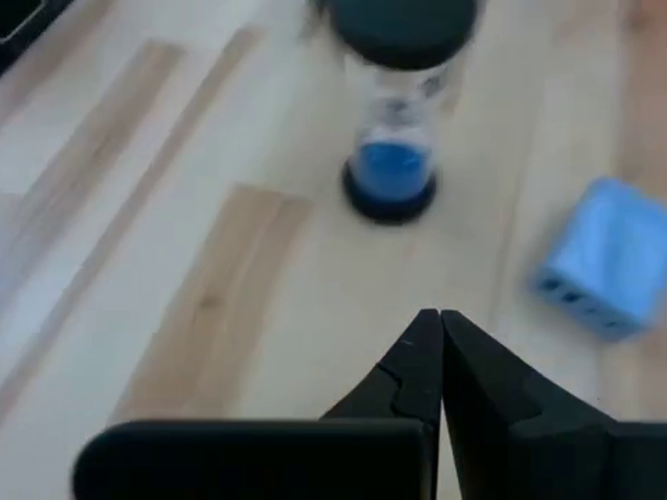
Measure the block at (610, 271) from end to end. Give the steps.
True size ≈ 6.1 cm
Edge pixels: (581, 322), (653, 200)
Apparent size = √((653 − 581)² + (322 − 200)²) = 142 px
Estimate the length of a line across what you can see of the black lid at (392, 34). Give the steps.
True size ≈ 3.7 cm
Edge pixels: (339, 34), (469, 34)
Apparent size = 469 − 339 = 130 px
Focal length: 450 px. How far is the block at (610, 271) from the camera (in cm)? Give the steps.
Distance = focal length × true size ÷ apparent size = 450 × 6.1 ÷ 142 = 19.3 cm
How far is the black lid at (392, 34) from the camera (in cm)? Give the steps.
Distance = focal length × true size ÷ apparent size = 450 × 3.7 ÷ 130 = 12.8 cm
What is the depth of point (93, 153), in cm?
21.6
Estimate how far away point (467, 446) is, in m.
0.079
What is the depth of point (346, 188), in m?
0.214
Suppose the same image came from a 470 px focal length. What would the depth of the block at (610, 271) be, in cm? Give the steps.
Distance = focal length × true size ÷ apparent size = 470 × 6.1 ÷ 142 = 20.2 cm
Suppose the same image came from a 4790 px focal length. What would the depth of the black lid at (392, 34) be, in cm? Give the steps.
Distance = focal length × true size ÷ apparent size = 4790 × 3.7 ÷ 130 = 136.3 cm
